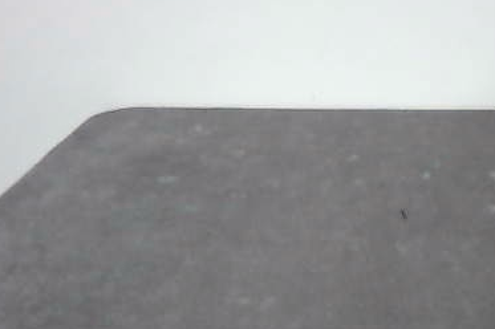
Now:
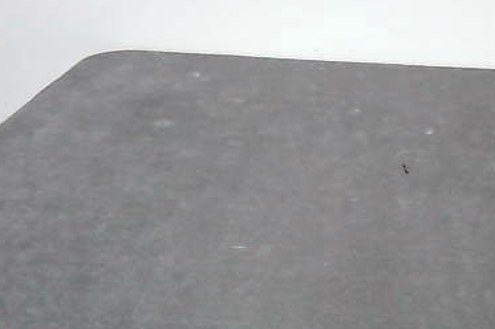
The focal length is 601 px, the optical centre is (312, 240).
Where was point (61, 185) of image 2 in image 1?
[70, 246]
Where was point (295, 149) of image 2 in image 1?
[295, 199]
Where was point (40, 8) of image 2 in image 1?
[47, 72]
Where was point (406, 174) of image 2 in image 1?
[405, 220]
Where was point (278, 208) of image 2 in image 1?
[280, 260]
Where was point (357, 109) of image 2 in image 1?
[355, 156]
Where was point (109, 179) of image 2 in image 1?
[116, 238]
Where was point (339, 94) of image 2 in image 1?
[336, 142]
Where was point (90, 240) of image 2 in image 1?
[99, 301]
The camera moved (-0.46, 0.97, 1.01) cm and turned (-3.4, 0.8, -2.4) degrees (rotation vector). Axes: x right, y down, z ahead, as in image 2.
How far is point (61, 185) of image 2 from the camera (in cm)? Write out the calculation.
Match in image 1: (70, 246)
Lens distortion: small
Corrected for the turn = (70, 246) rotated by (3.4, -0.8, 2.4) degrees = (60, 200)
Parallax in y = 200 − 185 = 15 px
Pixels from centre = 200 − 240 = -40 px
Depth = (focal length × move down − pixels from centre × move ahead) / parallax = (601 × 0.97 − (-40) × 1.01) / 15 = (582.97 − (-40.4)) / 15 = 623.37 / 15 = 41.6 cm
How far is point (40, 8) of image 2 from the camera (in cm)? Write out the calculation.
Match in image 1: (47, 72)
Lens distortion: small
Corrected for the turn = (47, 72) rotated by (3.4, -0.8, 2.4) degrees = (40, 20)
Parallax in y = 20 − 8 = 12 px
Pixels from centre = 20 − 240 = -220 px
Depth = (focal length × move down − pixels from centre × move ahead) / parallax = (601 × 0.97 − (-220) × 1.01) / 12 = (582.97 − (-222.2)) / 12 = 805.17 / 12 = 67.1 cm
